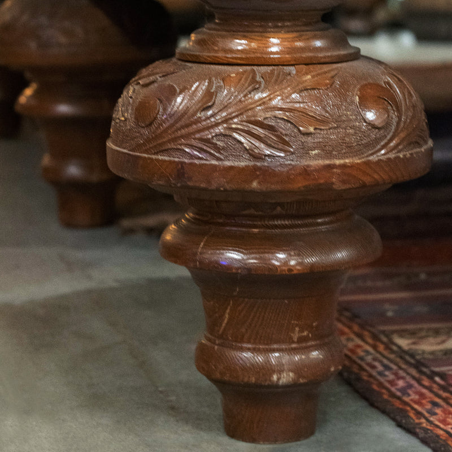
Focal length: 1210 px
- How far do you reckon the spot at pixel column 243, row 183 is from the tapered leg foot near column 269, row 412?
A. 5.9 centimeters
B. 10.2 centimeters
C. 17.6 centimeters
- C
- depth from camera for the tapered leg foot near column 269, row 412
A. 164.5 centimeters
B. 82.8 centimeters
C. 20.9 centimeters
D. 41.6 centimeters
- B
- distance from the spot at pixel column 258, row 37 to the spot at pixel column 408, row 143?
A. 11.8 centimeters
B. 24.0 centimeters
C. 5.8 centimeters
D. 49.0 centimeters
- A
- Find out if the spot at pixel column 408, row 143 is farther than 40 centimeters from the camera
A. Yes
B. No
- A
